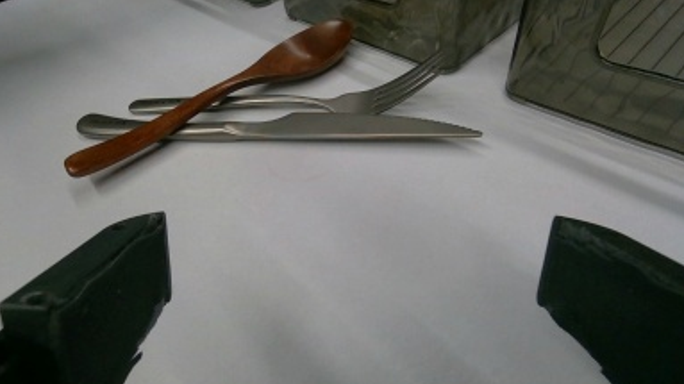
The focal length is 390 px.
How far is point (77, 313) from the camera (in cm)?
5.6
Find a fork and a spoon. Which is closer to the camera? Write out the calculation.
Fork: pixel (370, 102), depth ≈ 20.7 cm
Spoon: pixel (304, 56), depth ≈ 22.9 cm
Comparison: 20.7 < 22.9
Closer to the camera: fork
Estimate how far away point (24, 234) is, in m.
0.191
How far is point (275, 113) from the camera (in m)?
0.219
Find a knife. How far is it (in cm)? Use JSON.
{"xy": [304, 125], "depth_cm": 20.1}
